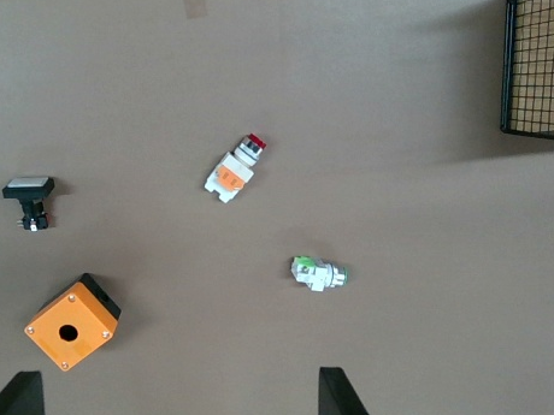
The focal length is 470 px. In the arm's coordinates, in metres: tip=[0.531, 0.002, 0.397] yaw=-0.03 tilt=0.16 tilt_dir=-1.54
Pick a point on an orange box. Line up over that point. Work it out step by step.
Orange box: at (77, 324)
Spot straight below the gripper: (200, 172)
Error right in the image: about -0.143 m
Error up in the image: about -0.159 m
Image right, in the arm's axes = (cos(yaw), sin(yaw)) = (cos(-0.03), sin(-0.03)) = (1.000, -0.030)
Image up, in the arm's axes = (-sin(yaw), cos(yaw)) = (0.030, 1.000)
Move = error right * image right + error up * image up = -0.143 * (1.000, -0.030) + (-0.159) * (0.030, 1.000) = (-0.148, -0.155) m
New position = tip + move = (0.531, 0.002) + (-0.148, -0.155) = (0.383, -0.153) m
Length of the move = sqrt((-0.148)^2 + (-0.155)^2) = 0.214 m
Lined up before the move (within 0.02 m)? 0.214 >= 0.02, so no
